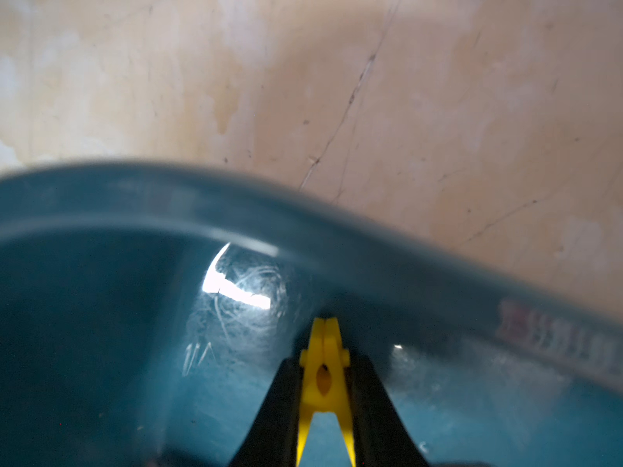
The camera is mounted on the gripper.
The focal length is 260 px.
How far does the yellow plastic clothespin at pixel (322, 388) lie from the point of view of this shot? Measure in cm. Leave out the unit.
8.4
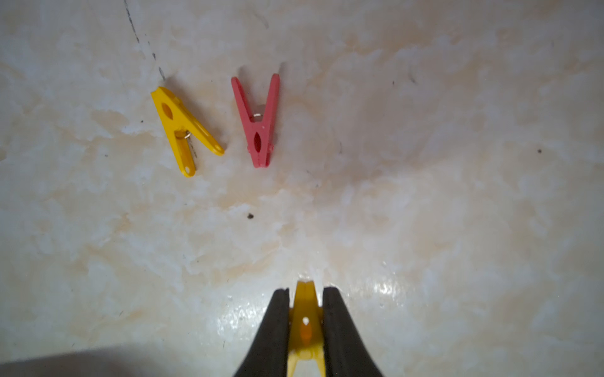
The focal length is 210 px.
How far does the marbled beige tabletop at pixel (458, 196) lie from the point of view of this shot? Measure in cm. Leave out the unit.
14.2
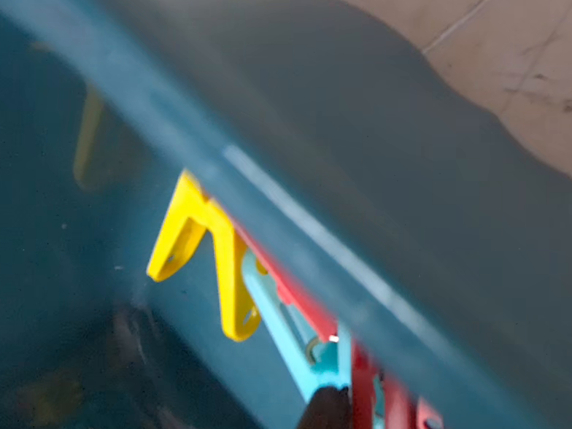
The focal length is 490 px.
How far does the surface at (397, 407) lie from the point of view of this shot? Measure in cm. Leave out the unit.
8.7
